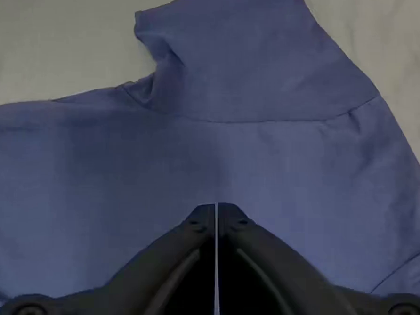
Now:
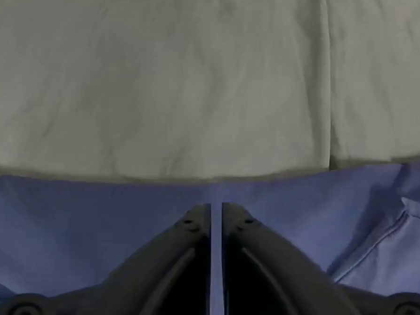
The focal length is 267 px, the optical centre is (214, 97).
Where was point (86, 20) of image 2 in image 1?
[21, 117]
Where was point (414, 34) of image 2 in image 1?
[400, 103]
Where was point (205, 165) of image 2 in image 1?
hidden
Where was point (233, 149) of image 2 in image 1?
hidden
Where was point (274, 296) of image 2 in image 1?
on the gripper
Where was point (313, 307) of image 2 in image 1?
on the gripper
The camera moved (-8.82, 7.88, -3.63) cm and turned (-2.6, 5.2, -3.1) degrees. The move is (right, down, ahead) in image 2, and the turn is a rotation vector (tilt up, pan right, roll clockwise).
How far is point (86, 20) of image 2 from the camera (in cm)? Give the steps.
Same point in image 1: (21, 117)
Lens distortion: too large to triangulate
Depth ≈ 24.7 cm
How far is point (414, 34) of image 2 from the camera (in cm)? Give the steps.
Same point in image 1: (400, 103)
Lens distortion: too large to triangulate
Depth ≈ 25.4 cm
